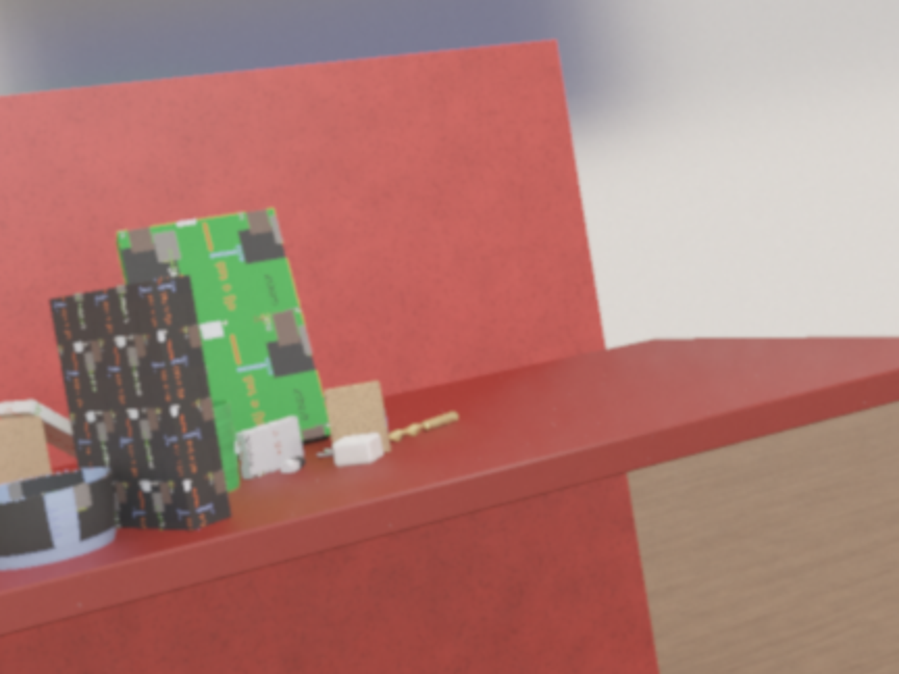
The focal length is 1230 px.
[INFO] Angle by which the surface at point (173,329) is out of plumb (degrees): 0
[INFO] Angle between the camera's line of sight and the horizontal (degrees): 4
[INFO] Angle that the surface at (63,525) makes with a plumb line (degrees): 6
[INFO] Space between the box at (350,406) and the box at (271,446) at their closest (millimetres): 38
